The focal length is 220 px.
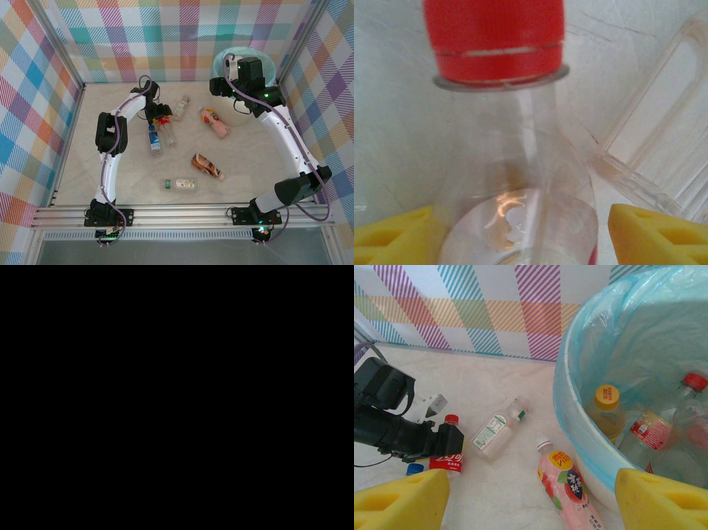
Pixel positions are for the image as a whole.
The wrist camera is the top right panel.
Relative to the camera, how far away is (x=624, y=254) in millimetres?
80

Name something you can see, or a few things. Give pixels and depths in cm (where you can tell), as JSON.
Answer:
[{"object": "clear bottle", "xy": [514, 183]}, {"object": "red cap", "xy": [495, 39], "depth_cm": 7.3}]

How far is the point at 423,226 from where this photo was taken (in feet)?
0.234

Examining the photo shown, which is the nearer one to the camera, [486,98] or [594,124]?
[486,98]

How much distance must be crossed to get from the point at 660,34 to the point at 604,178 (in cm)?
8.6

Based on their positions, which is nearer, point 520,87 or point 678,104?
point 520,87

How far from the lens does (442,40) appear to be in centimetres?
7.1

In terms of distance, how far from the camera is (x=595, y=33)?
0.096 m

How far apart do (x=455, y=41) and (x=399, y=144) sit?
0.043 m

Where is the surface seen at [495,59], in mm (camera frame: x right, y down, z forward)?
(-11, -26, 76)

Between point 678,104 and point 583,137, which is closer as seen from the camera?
point 583,137

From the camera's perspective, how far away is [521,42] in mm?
77

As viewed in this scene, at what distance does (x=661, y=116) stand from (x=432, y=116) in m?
0.133

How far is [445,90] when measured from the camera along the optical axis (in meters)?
0.080

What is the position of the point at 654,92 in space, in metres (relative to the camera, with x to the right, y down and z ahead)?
(0.074, -0.024, 0.126)

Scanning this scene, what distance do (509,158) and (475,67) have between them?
0.132 ft

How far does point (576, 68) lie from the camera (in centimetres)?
9.9

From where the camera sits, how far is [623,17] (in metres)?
0.099
